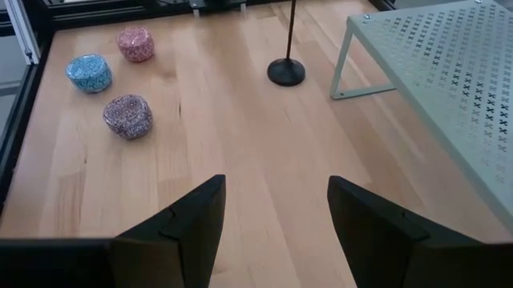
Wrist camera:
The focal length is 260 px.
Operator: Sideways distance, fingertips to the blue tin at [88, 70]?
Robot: 28.1cm left
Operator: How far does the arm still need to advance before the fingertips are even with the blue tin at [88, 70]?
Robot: 33.4cm
